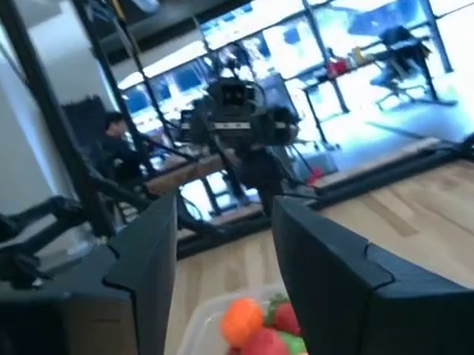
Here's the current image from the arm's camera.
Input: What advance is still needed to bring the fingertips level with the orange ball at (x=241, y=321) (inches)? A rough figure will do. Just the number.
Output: 8
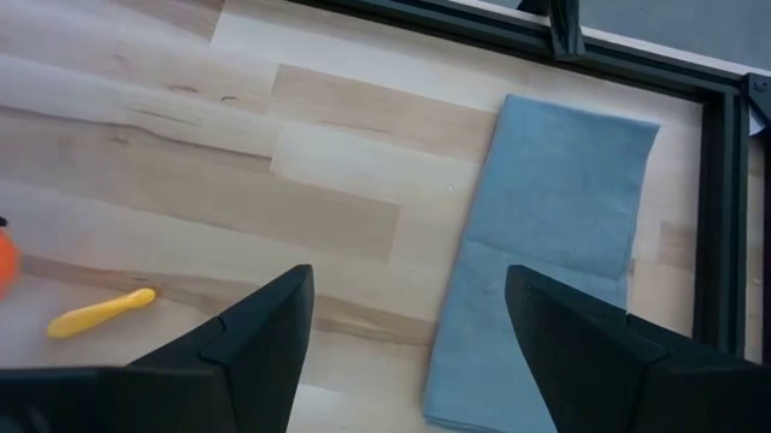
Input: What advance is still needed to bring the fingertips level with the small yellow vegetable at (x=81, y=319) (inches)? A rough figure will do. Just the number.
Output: 4
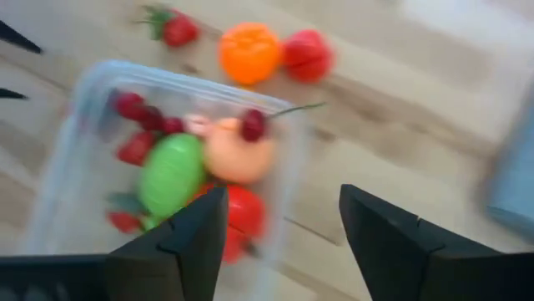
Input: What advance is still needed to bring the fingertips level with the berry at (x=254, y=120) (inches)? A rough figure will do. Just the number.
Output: 4
